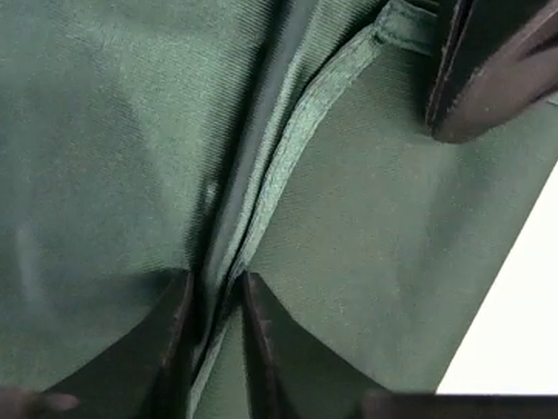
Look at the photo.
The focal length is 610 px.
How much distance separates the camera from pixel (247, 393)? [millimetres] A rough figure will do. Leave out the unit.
79
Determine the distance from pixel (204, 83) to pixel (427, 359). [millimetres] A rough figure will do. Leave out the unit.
107
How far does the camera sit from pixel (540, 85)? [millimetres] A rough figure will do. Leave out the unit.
125
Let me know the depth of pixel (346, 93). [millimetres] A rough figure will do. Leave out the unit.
141
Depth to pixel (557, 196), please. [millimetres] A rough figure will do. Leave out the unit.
176
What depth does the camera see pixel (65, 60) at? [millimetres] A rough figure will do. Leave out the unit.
122
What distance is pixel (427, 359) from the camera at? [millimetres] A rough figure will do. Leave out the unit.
184
